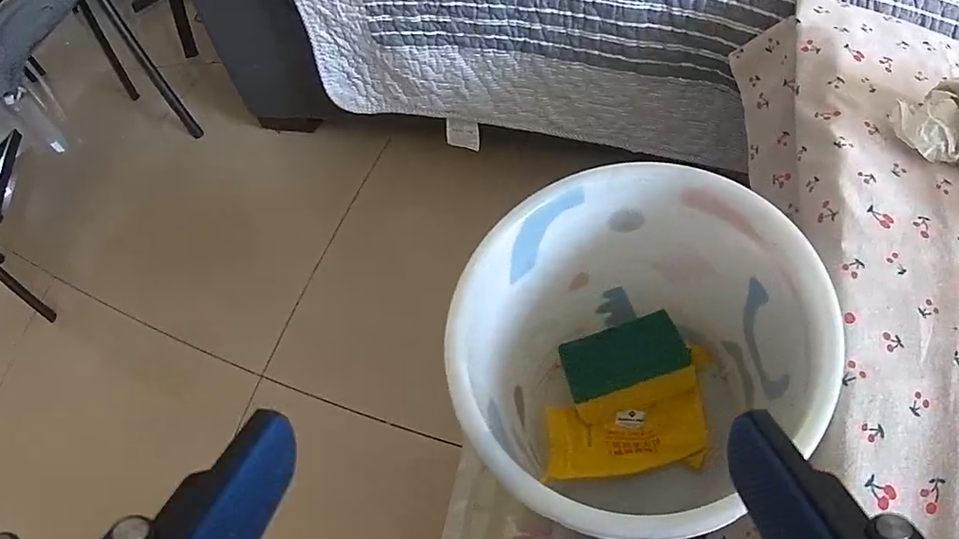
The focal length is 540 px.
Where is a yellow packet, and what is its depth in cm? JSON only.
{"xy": [666, 433], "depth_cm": 36.3}
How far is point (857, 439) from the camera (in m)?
0.19
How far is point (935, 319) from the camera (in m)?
0.21
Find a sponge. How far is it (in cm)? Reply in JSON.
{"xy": [627, 366], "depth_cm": 36.5}
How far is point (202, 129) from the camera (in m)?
0.89
